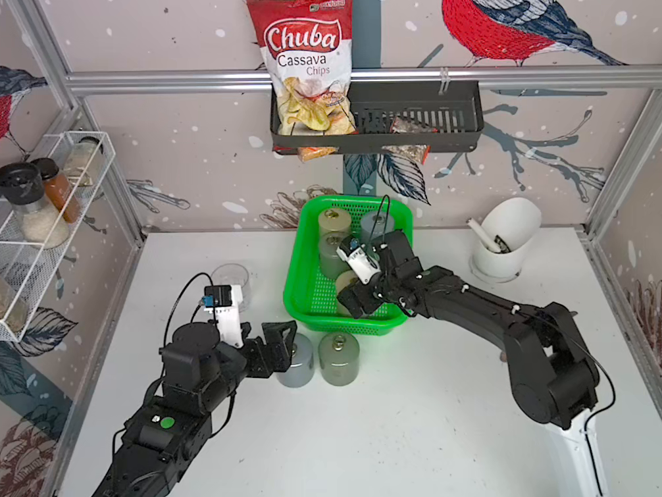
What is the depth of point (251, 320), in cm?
108.7
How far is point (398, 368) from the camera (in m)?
0.98
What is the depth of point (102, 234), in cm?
112.5
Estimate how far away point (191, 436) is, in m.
0.55
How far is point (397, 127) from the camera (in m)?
0.92
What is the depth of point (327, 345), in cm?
91.3
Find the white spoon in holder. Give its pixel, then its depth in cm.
(471, 222), 103.8 cm
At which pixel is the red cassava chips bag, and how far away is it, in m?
(310, 51), 0.831 m
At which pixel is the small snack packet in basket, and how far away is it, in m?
(399, 124), 0.933 m
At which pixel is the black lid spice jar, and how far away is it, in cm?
(20, 183), 69.1 cm
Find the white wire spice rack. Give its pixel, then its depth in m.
(28, 225), 0.746 m
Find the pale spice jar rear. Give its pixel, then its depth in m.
(81, 161), 0.864 m
